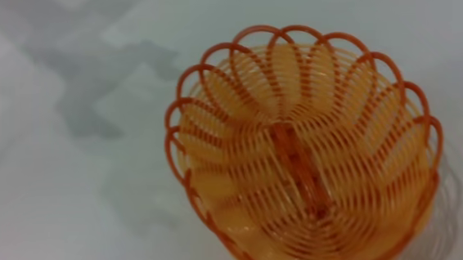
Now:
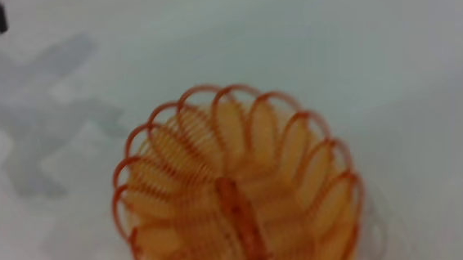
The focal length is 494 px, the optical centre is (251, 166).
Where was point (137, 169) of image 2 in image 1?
[189, 111]
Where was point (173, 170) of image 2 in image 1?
[225, 115]
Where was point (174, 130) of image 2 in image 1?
[227, 73]
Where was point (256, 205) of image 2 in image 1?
[314, 154]
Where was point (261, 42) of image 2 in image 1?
out of view
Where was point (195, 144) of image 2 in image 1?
[249, 89]
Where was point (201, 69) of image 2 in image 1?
[251, 15]
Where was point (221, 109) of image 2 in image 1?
[277, 52]
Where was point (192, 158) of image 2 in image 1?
[245, 103]
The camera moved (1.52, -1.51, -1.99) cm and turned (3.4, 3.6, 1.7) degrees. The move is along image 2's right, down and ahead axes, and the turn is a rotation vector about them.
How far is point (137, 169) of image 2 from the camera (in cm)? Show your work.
Same point in image 1: (189, 111)
Lens distortion: small
Corrected for the turn = (189, 111) rotated by (-3.4, -3.6, -1.7) degrees = (156, 142)
Shift in y = 142 - 169 = -27 px
Pixels from centre = 142 - 166 = -24 px
Depth = (focal length × move down - pixels from centre × move ahead) / shift = (494 × (-1.51) - (-24) × (-1.99)) / (-27) = (-745.94 - 47.76) / (-27) = -793.7 / (-27) = 29.4 cm
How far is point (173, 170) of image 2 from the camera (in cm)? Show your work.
Same point in image 1: (225, 115)
Lens distortion: small
Corrected for the turn = (225, 115) rotated by (-3.4, -3.6, -1.7) degrees = (193, 146)
Shift in y = 146 - 170 = -24 px
Pixels from centre = 146 - 166 = -20 px
Depth = (focal length × move down - pixels from centre × move ahead) / shift = (494 × (-1.51) - (-20) × (-1.99)) / (-24) = (-745.94 - 39.8) / (-24) = -785.74 / (-24) = 32.7 cm
